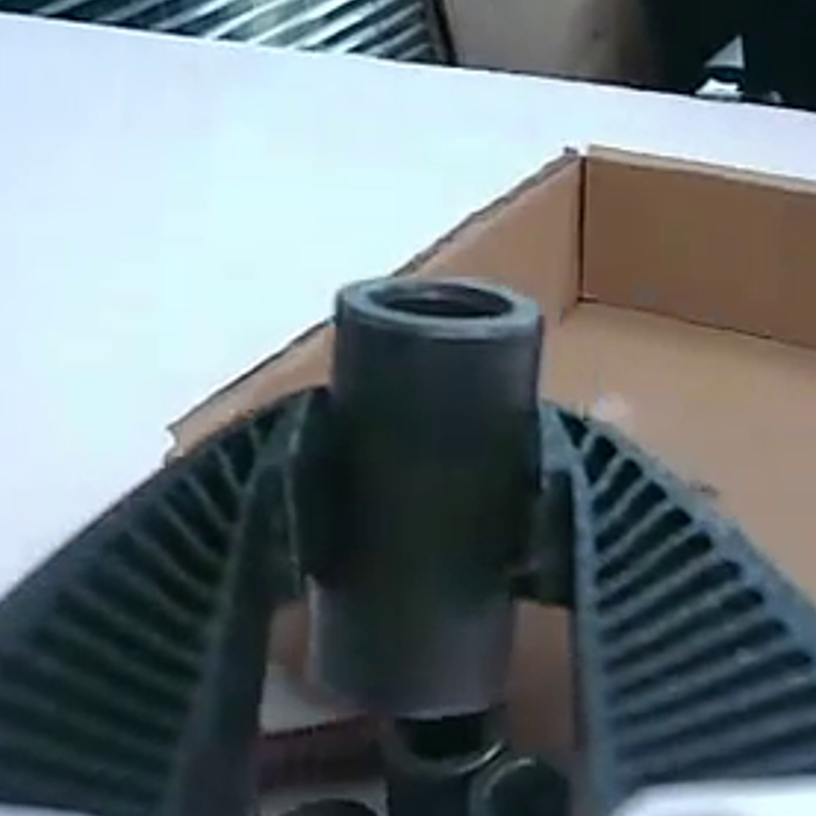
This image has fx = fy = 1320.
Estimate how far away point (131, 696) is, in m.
0.09
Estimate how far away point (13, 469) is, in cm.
30.1
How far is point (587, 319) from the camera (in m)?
0.33
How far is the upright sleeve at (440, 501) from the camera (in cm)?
12.3
